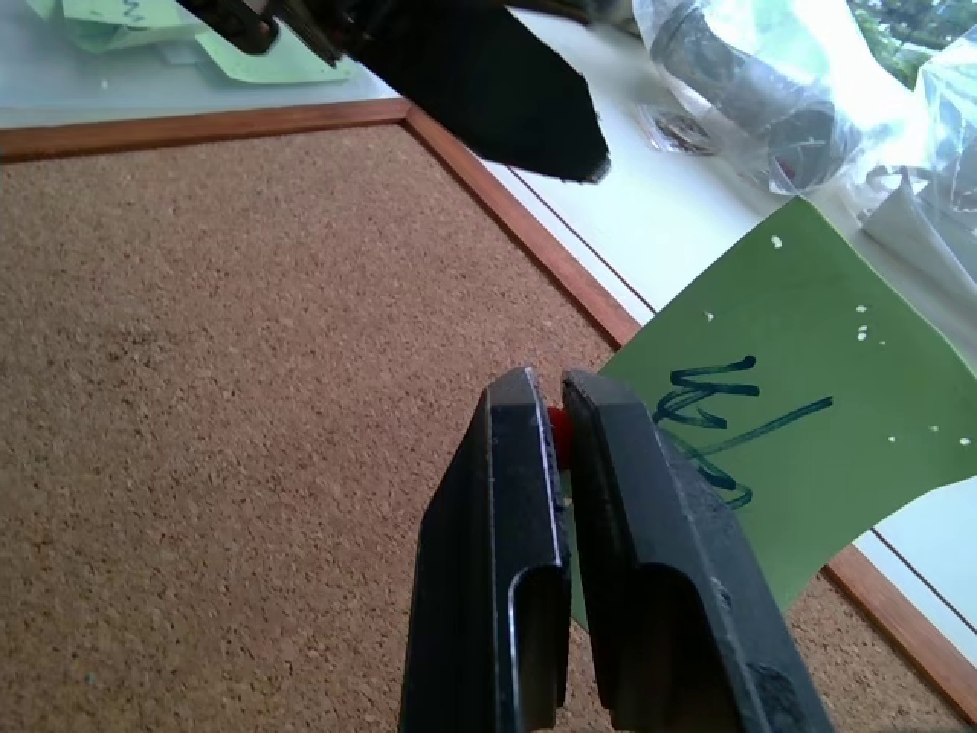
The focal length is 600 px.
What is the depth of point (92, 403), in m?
0.160
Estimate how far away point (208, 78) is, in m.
0.271
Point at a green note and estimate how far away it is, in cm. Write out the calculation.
Location: (777, 443)
Edge pixels: (708, 268), (894, 511)
Size in the image = √((894 - 708)² + (511 - 268)²) = 306 px
Actual size ≈ 5.3 cm
Depth = focal length · actual size / size in the image = 600 · 5.3 / 306 = 10.4 cm
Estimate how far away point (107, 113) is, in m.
0.239
